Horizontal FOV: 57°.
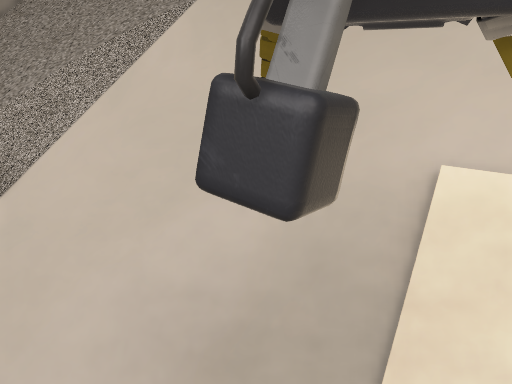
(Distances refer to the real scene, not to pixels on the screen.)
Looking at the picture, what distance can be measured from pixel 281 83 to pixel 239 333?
0.372 metres

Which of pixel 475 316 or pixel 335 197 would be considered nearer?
pixel 335 197

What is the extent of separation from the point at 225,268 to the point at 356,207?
0.478ft

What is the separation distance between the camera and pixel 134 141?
0.638 metres

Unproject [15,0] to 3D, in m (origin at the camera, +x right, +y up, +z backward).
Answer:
(-1.565, 1.246, -3.077)

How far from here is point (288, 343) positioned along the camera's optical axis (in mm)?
411

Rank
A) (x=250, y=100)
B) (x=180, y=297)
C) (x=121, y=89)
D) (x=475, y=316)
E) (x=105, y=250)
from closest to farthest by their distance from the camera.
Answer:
(x=250, y=100) → (x=475, y=316) → (x=180, y=297) → (x=105, y=250) → (x=121, y=89)

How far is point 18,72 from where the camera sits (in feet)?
8.252

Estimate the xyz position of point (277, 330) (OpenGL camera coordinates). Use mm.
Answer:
(19, -123, -421)

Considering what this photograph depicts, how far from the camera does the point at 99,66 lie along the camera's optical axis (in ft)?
7.616

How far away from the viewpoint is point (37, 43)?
2661 millimetres

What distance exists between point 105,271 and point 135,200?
0.313 feet

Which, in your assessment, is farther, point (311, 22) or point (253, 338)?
point (253, 338)

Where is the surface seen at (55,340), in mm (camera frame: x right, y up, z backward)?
(-204, -151, -480)

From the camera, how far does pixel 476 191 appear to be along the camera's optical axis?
0.437 meters

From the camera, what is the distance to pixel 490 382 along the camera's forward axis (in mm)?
340

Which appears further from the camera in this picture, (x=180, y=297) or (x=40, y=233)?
(x=40, y=233)

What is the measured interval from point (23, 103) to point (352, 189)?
2239 millimetres

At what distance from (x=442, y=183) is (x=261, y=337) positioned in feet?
0.733

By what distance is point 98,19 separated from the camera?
263.2 centimetres

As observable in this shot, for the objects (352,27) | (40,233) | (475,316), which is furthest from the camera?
(352,27)

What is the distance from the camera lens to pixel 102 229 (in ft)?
1.824

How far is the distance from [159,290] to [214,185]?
413 mm
